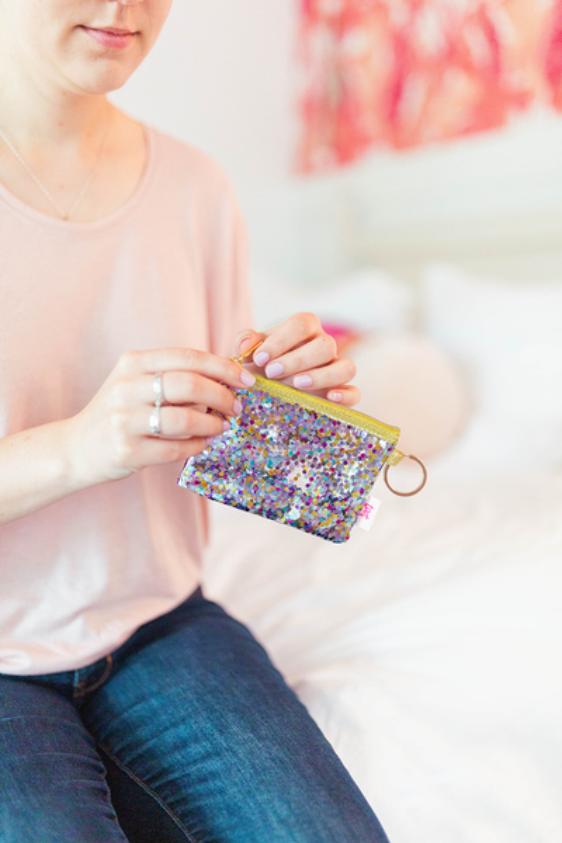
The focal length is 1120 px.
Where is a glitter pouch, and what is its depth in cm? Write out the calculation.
Pixel: (297, 461)
Edge pixels: (187, 461), (426, 472)
Apparent span = √((426 - 187)² + (472 - 461)²) = 239 px
Actual span ≈ 13.9 cm
Depth = focal length × actual span / apparent span = 1120 × 13.9 / 239 = 65.1 cm
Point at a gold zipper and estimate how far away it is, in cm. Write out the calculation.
Pixel: (323, 406)
Edge pixels: (233, 360), (402, 454)
Apparent span = √((402 - 233)² + (454 - 360)²) = 193 px
Actual span ≈ 11.1 cm
Depth = focal length × actual span / apparent span = 1120 × 11.1 / 193 = 64.4 cm
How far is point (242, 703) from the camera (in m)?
0.657
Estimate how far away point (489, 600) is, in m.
0.771
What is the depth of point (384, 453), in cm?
65.7
